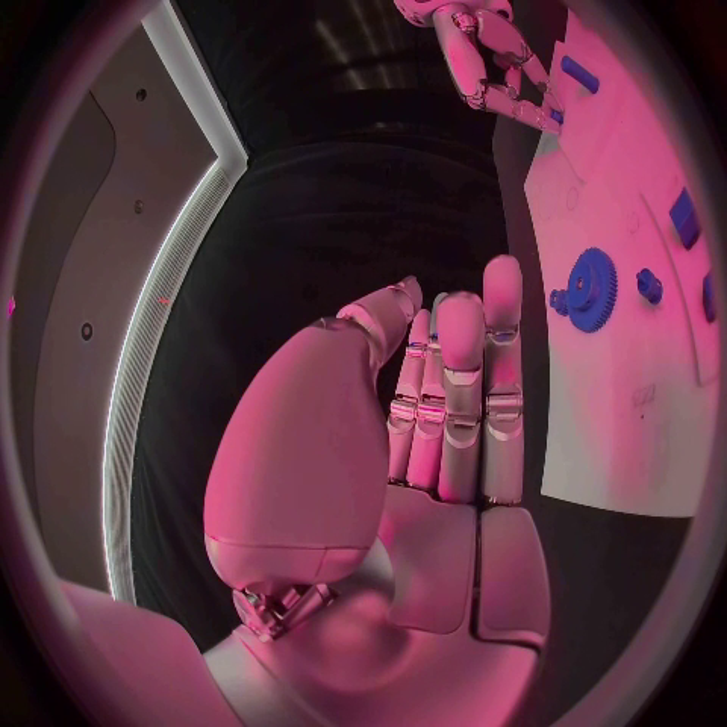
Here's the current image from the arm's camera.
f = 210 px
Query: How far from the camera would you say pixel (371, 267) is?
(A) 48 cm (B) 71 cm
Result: B
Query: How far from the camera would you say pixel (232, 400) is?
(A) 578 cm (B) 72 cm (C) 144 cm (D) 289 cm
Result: B
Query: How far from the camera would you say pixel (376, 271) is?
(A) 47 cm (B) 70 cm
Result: B
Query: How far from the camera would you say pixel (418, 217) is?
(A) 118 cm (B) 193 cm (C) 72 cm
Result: C
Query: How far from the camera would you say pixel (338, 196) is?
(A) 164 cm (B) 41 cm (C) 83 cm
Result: C
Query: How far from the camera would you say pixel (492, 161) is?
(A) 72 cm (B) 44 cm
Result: A
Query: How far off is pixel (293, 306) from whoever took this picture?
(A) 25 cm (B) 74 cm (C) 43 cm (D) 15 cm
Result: B
